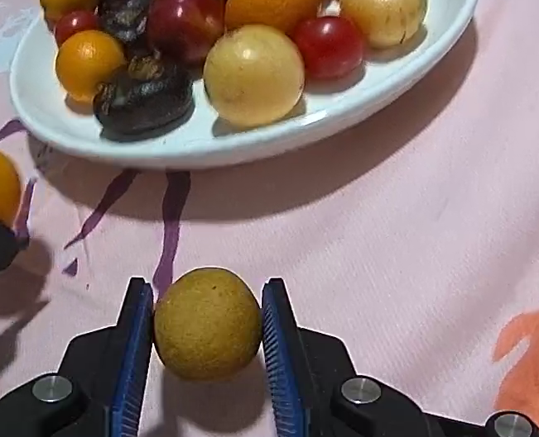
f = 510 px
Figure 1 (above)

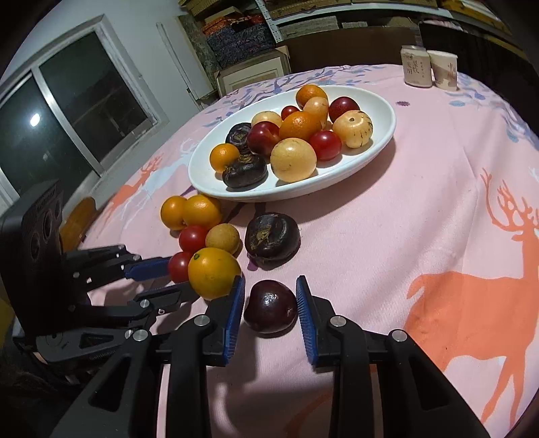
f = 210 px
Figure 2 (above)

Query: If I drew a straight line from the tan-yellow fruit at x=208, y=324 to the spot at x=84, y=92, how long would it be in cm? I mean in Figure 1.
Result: 16.6 cm
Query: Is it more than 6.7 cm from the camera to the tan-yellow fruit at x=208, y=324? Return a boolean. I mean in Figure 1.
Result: True
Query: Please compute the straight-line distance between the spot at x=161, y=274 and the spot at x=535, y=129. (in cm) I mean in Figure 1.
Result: 15.5 cm
